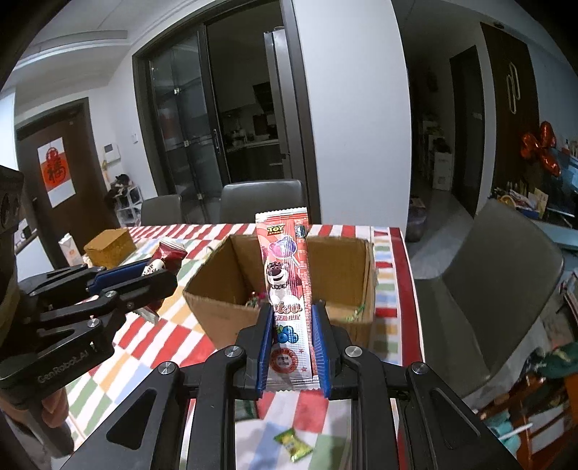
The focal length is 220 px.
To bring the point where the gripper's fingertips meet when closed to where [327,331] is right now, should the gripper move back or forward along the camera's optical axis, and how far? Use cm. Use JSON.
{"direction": "back", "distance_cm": 4.0}

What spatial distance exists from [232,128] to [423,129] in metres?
3.271

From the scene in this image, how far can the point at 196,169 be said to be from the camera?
1697mm

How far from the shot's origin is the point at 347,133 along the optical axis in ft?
3.695

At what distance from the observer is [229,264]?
1.189 ft

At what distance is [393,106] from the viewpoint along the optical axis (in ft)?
3.124

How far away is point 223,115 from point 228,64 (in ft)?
3.200

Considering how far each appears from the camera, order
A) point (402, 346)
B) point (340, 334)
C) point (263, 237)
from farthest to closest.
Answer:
point (402, 346), point (263, 237), point (340, 334)

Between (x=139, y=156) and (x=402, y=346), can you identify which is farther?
(x=139, y=156)

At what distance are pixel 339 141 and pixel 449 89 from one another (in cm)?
264.3

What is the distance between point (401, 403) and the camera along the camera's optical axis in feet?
0.197

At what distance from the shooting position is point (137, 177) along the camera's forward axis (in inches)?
69.77

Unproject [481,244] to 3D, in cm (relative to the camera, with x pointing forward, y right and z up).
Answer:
(48.0, 55.7, 1.3)

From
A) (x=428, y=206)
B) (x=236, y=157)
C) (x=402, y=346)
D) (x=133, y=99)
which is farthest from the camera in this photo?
(x=236, y=157)

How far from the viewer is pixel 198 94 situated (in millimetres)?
1291

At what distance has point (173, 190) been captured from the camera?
1877mm

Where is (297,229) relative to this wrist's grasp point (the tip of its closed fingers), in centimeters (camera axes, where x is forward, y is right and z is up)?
(1.0, 0.2, 4.9)

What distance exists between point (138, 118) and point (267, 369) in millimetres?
2284

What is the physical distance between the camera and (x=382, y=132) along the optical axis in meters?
1.061

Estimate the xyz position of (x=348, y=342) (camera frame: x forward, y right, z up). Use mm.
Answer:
(84, 23, -38)

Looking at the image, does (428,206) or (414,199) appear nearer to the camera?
(414,199)

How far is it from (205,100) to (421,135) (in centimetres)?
333.0

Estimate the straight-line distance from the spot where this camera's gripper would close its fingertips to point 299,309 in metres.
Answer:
0.018

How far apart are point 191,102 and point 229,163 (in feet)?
2.080

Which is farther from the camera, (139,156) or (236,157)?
(236,157)

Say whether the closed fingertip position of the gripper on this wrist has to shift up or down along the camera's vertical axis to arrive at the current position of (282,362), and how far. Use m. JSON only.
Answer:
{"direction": "down", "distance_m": 0.020}

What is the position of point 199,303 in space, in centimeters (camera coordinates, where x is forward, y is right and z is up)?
(24.5, -11.1, -6.5)
